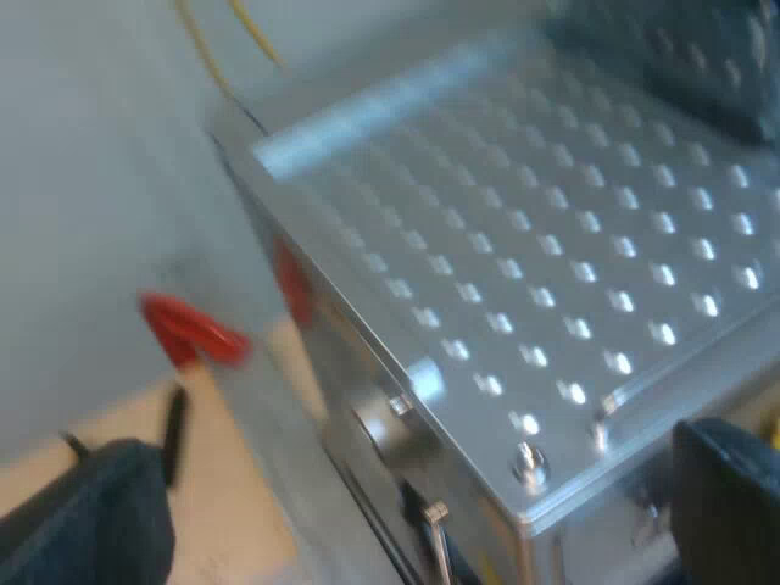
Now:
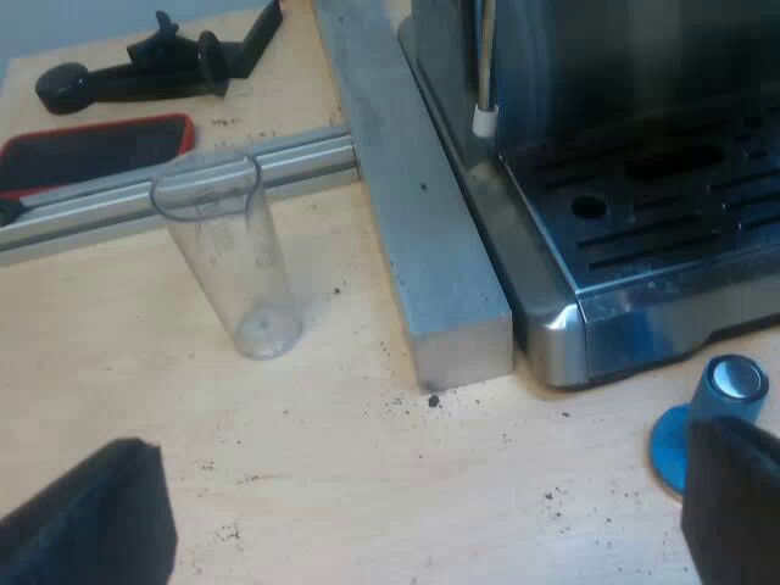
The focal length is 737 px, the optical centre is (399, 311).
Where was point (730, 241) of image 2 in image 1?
out of view
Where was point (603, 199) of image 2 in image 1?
out of view
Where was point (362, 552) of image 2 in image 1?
out of view
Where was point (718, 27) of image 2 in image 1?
hidden
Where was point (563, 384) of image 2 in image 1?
out of view
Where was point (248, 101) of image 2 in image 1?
[180, 525]
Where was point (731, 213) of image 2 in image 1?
out of view
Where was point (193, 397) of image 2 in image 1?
out of view
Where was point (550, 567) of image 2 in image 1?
out of view
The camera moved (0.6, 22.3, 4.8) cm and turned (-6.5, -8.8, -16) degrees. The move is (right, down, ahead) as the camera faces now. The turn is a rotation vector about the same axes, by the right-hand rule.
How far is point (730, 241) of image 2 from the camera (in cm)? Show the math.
Match in image 1: out of view, so can't triangulate
Depth ≈ 36.2 cm
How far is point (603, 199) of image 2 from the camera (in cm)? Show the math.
Match in image 1: out of view, so can't triangulate
Depth ≈ 39.2 cm
